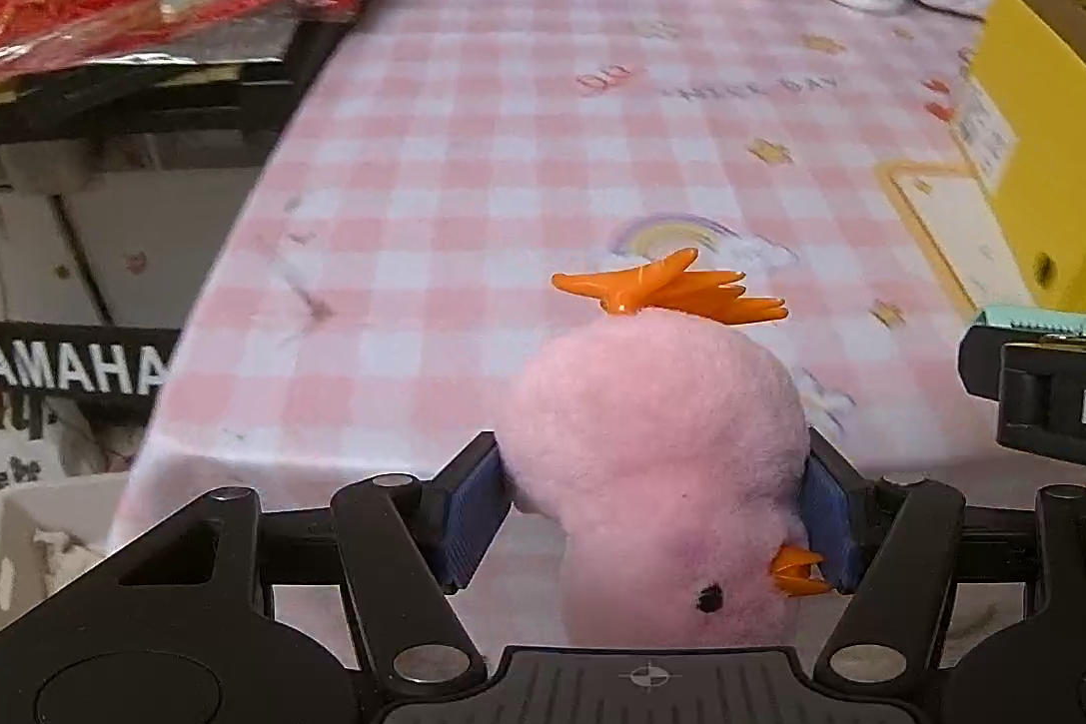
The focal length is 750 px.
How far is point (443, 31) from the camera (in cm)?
55.0
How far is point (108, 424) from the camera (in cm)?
92.0
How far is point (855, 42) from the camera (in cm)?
62.6
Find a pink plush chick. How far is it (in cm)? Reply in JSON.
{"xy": [650, 456], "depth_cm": 11.6}
